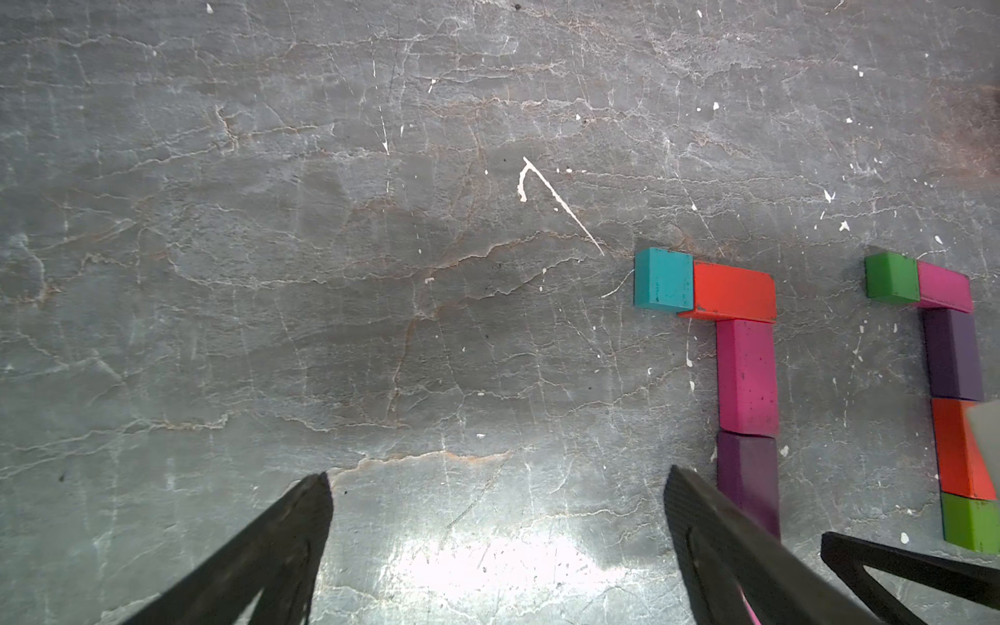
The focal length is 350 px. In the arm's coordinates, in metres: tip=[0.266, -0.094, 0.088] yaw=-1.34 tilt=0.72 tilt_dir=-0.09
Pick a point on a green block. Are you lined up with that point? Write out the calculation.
Green block: pixel (892, 276)
Where the gripper would land, going straight down: (455, 445)
Offset right in the picture ≈ 0.307 m
Offset up in the picture ≈ 0.092 m
Picture right, in the arm's axes = (cos(yaw), sin(yaw)) = (cos(-1.34), sin(-1.34)) = (0.229, -0.973)
Picture up, in the arm's axes = (-sin(yaw), cos(yaw)) = (0.973, 0.229)
Move = offset right · picture right + offset up · picture up = 0.307 · (0.229, -0.973) + 0.092 · (0.973, 0.229) = (0.160, -0.278) m
Goal = tip + move = (0.266, -0.094) + (0.160, -0.278) = (0.426, -0.372) m
Length of the move = √(0.160² + (-0.278)²) = 0.321 m
Lined up (within 0.02 m)? 0.321 ≥ 0.02, so no
